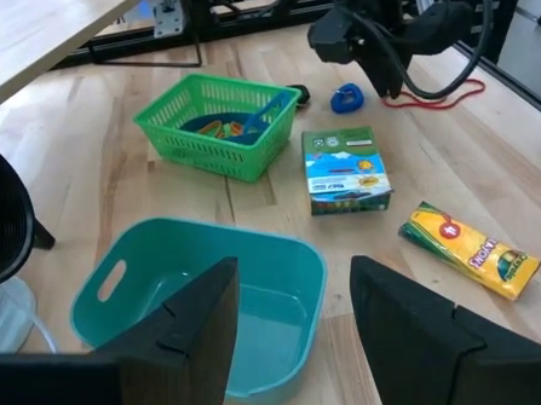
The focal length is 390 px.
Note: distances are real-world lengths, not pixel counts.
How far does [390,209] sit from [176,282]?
20.1 centimetres

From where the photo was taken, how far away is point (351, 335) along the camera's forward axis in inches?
10.95

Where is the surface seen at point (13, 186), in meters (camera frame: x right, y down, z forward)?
(-0.176, -0.011, 0.262)

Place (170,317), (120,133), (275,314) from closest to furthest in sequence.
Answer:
(170,317) → (275,314) → (120,133)

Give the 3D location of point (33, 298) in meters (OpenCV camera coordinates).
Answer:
(-0.199, 0.080, 0.322)

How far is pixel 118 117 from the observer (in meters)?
0.531

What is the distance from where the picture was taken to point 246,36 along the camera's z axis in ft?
2.249

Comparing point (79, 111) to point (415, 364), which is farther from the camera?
point (79, 111)

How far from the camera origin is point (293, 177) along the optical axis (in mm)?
406

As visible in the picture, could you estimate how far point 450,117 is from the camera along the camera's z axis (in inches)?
17.91

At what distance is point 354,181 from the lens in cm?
35.3

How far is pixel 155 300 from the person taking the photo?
311mm

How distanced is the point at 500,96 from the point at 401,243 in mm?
275

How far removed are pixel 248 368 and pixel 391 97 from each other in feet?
1.203

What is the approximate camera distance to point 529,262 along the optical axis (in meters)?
0.283

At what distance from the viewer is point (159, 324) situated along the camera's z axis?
6.5 centimetres

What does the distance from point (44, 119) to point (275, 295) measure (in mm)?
449

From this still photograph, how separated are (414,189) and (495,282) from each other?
0.398 feet

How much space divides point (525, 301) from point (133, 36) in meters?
0.697

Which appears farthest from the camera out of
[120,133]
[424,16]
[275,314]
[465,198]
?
[120,133]

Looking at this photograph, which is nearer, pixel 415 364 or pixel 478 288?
pixel 415 364

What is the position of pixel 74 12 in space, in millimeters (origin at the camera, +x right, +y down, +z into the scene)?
(-213, -206, 416)
